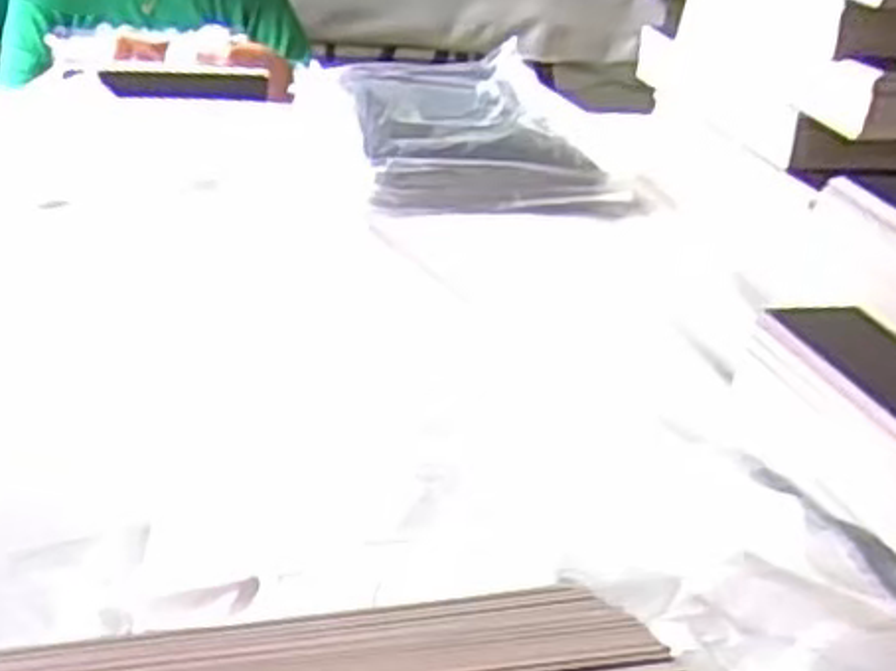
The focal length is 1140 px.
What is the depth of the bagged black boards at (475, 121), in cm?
127.7
